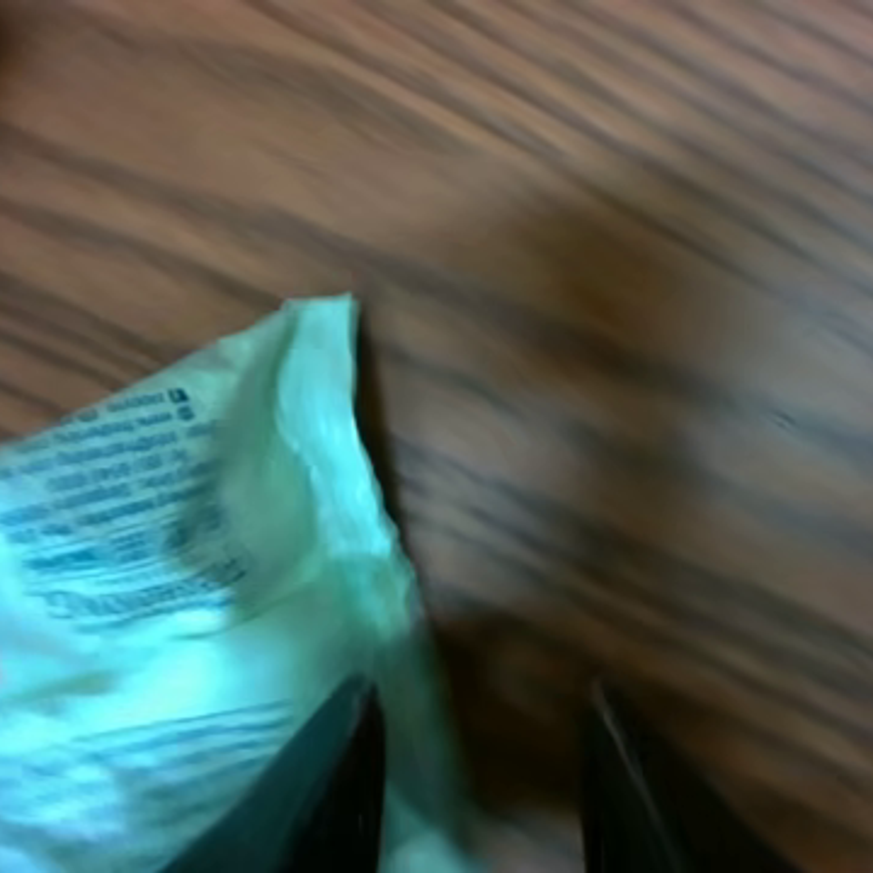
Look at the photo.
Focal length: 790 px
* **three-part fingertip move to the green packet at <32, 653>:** Left 6cm / up 0cm / forward 1cm
